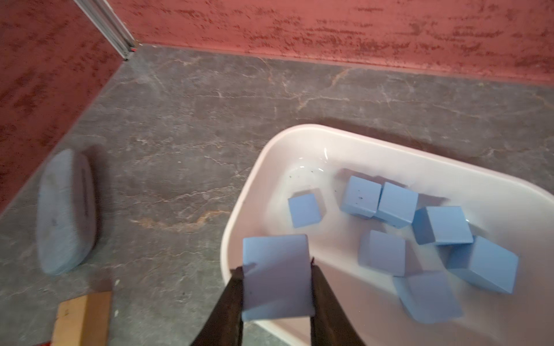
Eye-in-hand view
distance between the surface at x=106, y=303 and the matte sky-blue square-faced block near x=275, y=287 = 24 cm
distance between the surface at x=162, y=274 and the surface at x=128, y=301 = 4 cm
distance between the surface at x=481, y=285 and the surface at x=107, y=114 = 54 cm
distance between the surface at x=299, y=165 and the surface at x=157, y=206 = 19 cm
farther target (the surface at x=299, y=165, the surface at x=107, y=114) = the surface at x=107, y=114
